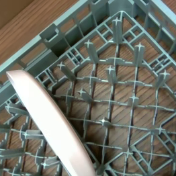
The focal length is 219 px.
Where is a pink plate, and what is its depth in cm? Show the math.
Position in the image: (52, 130)
Opposite edges: (43, 135), (67, 119)
Apparent size = sqrt((67 - 43)^2 + (135 - 119)^2) = 29 px
Actual size ≈ 2.7 cm
Depth = focal length * actual size / apparent size = 219 * 2.7 / 29 = 20.4 cm
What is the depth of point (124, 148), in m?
0.36
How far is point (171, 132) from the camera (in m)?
0.34
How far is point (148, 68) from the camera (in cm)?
37.2
